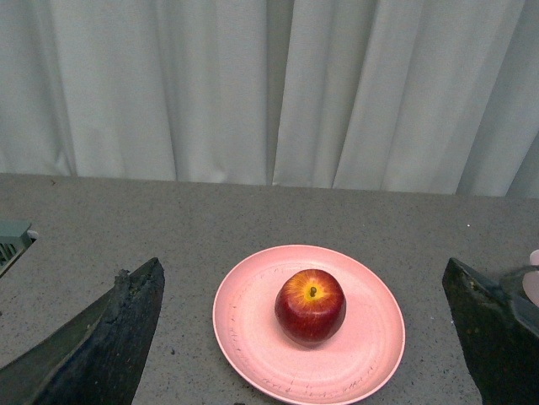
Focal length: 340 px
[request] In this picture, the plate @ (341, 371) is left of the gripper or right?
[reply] right
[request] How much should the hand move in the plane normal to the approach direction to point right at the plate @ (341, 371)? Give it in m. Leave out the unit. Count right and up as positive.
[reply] (+0.070, -0.271)
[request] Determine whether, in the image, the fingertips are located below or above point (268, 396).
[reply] above
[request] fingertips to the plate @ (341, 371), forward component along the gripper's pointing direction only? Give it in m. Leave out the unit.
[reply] 0.148
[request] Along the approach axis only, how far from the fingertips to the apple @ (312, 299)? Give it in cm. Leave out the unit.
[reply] 18.2
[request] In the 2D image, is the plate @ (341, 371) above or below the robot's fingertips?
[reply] below
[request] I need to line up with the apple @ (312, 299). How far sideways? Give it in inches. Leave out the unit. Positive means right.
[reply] +1.4
